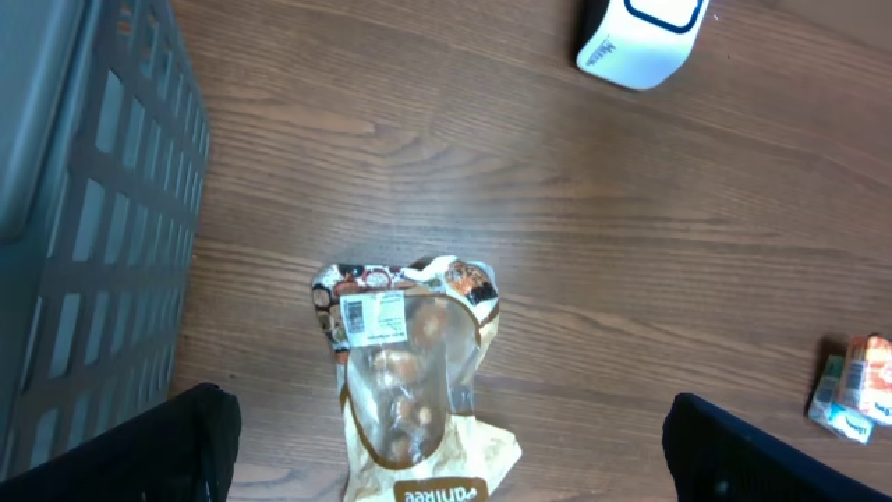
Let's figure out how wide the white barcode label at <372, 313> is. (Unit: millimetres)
46 millimetres
